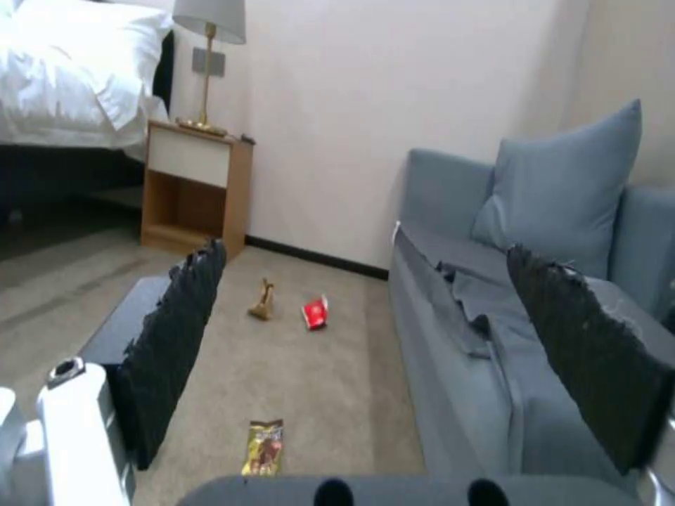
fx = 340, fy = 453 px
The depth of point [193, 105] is 1.85 m.
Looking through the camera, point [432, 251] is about 1.09 m away.
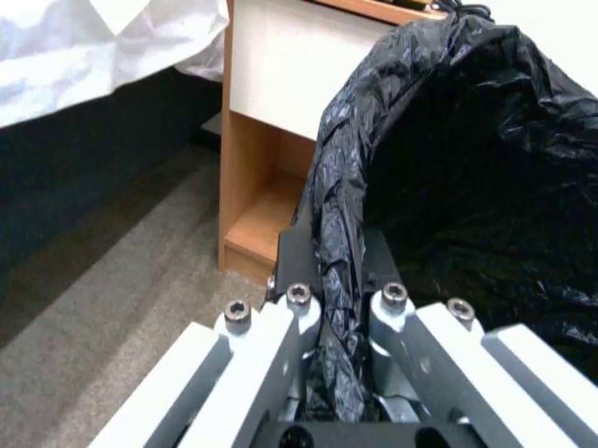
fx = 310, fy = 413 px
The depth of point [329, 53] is 0.42 m.
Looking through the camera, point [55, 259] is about 0.59 m away.
